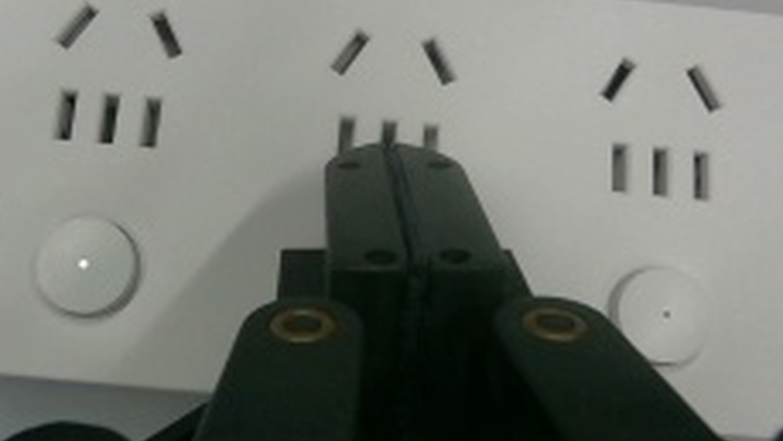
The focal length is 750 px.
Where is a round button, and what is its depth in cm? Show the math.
Position in the image: (87, 261)
Opposite edges: (35, 268), (138, 268)
Size in pixels = 138 - 35 = 103 px
True size ≈ 1.5 cm
Depth = focal length · true size / size in pixels = 750 · 1.5 / 103 = 10.9 cm
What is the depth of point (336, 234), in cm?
8.4
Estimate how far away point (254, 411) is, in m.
0.065
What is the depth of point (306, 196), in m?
0.111
